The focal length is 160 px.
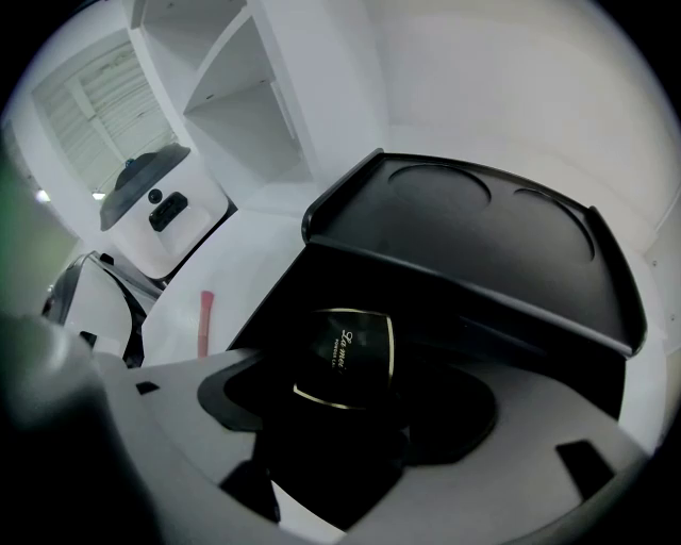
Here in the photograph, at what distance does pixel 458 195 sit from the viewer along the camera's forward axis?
9.8cm

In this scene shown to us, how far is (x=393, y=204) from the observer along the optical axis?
105 mm

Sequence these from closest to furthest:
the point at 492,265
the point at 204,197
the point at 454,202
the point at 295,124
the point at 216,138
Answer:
the point at 492,265 < the point at 454,202 < the point at 295,124 < the point at 216,138 < the point at 204,197

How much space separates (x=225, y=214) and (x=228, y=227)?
1.471 ft

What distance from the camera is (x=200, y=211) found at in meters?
0.514

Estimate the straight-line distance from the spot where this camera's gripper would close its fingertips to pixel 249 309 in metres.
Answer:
0.113

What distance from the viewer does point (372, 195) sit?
0.116m

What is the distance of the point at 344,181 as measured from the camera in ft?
0.384

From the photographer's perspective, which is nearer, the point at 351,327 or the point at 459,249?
the point at 459,249

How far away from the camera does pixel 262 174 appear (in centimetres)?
32.4

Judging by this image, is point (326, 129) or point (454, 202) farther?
point (326, 129)

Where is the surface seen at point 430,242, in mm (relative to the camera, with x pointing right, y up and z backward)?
(49, 15, -81)

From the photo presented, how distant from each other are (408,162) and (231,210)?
0.799m

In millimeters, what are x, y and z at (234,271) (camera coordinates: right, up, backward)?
(-155, -5, -208)

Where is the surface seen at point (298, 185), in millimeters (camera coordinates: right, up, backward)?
(-85, 163, -291)

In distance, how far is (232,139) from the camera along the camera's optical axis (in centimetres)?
24.7

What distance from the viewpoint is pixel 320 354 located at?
0.316ft

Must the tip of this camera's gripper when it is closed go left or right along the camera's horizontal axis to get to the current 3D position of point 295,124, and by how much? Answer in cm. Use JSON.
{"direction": "left", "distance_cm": 3.5}

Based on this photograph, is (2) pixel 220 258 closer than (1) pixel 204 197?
Yes

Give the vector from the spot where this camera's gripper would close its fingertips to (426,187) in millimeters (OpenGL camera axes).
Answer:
(73, 116, -3)

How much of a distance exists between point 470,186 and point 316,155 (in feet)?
0.464

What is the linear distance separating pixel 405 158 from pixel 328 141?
0.082 metres

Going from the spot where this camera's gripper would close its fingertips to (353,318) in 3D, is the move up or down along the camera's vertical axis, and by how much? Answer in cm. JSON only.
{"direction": "up", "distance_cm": 2.0}

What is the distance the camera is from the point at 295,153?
0.946ft

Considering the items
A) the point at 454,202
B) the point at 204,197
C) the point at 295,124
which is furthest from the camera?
the point at 204,197

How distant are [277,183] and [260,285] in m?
0.252

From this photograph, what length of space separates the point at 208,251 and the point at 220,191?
1.776 ft
